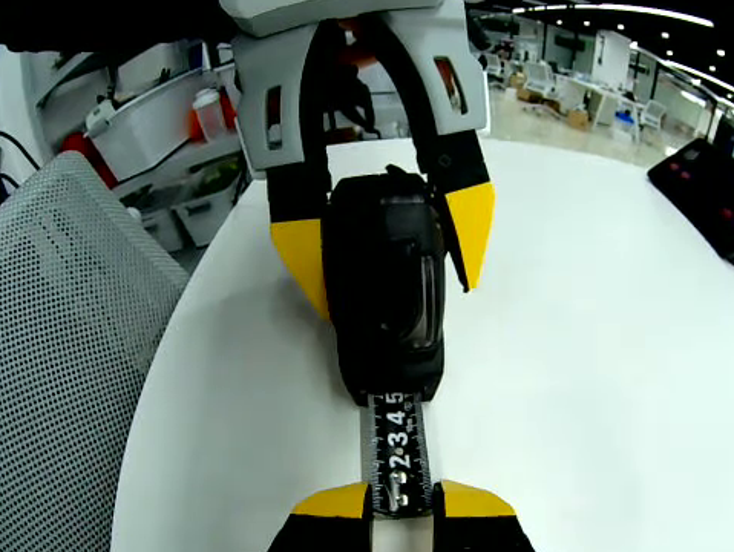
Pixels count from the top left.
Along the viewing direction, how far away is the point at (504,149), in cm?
39.3
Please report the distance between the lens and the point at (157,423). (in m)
0.144
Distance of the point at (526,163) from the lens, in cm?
35.6
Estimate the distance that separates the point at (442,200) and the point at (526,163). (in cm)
30.6
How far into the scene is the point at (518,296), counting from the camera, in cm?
18.8
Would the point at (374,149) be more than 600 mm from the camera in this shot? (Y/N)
N
